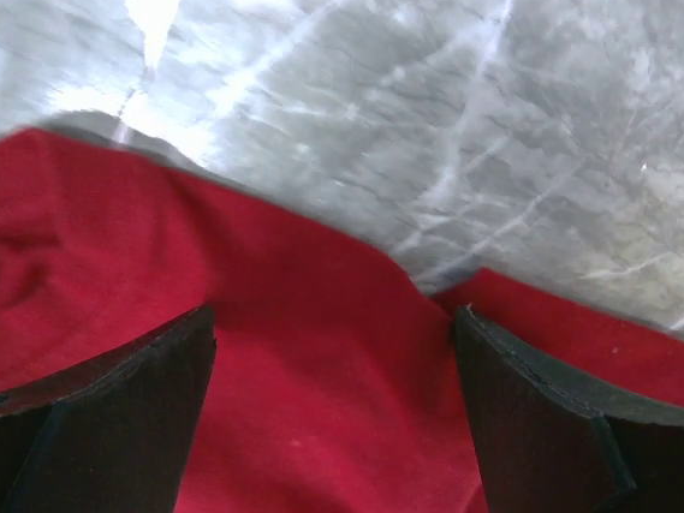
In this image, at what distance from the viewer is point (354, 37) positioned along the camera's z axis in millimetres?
126

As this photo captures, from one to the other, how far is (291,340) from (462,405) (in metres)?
0.067

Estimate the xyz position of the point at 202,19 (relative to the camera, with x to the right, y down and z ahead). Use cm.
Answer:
(-3.6, -6.2, 12.4)

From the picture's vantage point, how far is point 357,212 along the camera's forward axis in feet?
0.488

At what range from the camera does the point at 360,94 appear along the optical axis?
5.21 inches

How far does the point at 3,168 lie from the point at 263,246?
78 mm

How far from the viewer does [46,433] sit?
0.226 feet

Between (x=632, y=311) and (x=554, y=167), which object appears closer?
(x=554, y=167)

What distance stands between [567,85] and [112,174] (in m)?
0.133

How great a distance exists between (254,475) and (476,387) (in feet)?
0.325

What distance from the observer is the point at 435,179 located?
0.144 m

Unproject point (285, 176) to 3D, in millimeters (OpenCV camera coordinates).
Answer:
(-17, -24, 143)

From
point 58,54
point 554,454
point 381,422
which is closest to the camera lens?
point 554,454

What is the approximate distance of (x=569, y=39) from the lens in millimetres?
126

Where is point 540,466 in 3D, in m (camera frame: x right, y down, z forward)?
(0.035, 0.037, 0.081)

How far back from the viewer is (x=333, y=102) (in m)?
0.133

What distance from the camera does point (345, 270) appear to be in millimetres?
154

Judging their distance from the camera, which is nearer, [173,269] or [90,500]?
[90,500]

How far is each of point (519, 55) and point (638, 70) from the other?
34mm

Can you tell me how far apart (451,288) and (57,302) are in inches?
5.10

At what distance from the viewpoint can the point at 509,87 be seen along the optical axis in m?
0.132

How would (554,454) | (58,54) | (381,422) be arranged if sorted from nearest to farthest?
(554,454)
(58,54)
(381,422)

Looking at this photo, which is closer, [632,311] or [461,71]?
[461,71]
